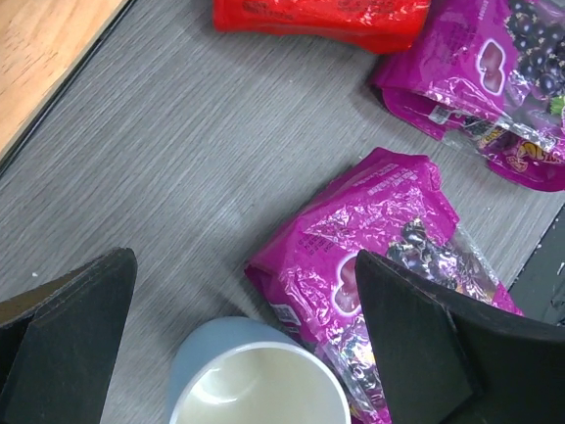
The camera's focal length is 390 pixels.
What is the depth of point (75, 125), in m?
0.248
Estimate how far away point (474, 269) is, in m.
0.239
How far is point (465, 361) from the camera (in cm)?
7.4
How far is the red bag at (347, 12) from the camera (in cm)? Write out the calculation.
Actual span ~ 13.5 cm
Edges: (213, 12), (426, 12)
Apparent span = 426 - 213 = 213 px
Distance = focal length * actual span / apparent span = 390 * 13.5 / 213 = 24.7 cm
